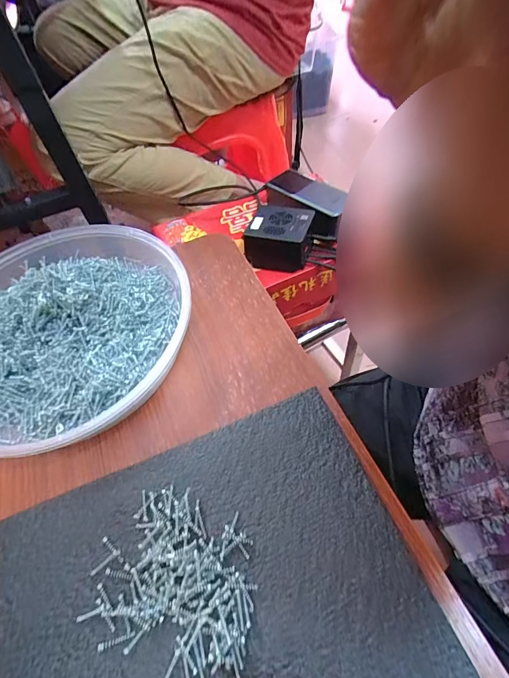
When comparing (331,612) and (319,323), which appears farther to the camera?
(319,323)

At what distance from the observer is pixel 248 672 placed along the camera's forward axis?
20.1cm

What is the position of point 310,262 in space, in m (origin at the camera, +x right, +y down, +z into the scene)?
(0.073, -0.100, 0.486)

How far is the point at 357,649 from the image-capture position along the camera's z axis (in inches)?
7.90

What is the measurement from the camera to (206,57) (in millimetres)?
584

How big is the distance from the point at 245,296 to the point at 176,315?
7.2cm

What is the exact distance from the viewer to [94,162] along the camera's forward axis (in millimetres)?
595

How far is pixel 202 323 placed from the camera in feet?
1.16

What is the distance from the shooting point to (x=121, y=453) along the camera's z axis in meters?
0.29

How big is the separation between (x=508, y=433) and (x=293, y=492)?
16.5cm

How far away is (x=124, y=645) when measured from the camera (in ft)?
0.69

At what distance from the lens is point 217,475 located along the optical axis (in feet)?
0.86

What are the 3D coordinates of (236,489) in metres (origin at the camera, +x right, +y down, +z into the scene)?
(-0.012, 0.103, 0.254)

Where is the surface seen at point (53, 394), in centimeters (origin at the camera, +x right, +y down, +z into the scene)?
(-15.8, 4.4, 29.4)

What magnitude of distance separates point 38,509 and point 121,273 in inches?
8.67

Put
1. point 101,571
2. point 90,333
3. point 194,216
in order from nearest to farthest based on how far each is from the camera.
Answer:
point 101,571, point 90,333, point 194,216

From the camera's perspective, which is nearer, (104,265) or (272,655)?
(272,655)

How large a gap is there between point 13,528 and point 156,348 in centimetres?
16.0

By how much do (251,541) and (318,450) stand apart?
0.07 metres

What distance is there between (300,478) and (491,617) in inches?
8.99

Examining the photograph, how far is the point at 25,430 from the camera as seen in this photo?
296mm

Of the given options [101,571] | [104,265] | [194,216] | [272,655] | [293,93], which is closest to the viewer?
[272,655]

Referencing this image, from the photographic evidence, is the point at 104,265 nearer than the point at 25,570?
No
